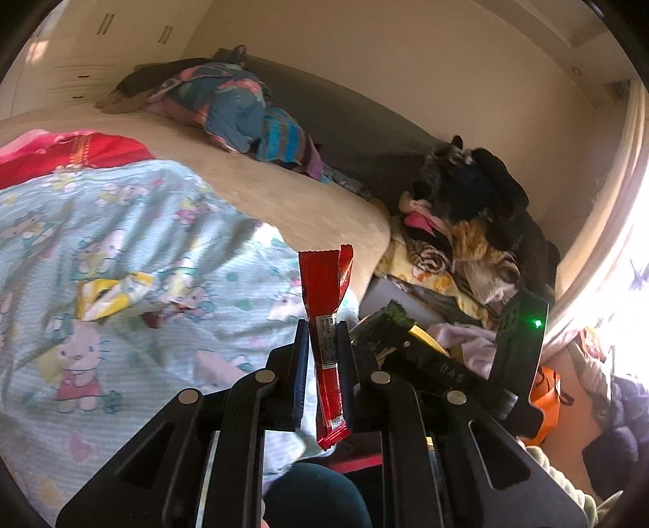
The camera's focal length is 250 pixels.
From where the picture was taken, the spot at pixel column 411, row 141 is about 141.1 centimetres away.
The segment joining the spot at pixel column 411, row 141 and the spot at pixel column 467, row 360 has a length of 133.9 centimetres.
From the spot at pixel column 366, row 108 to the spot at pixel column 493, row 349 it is 160.4 centimetres.
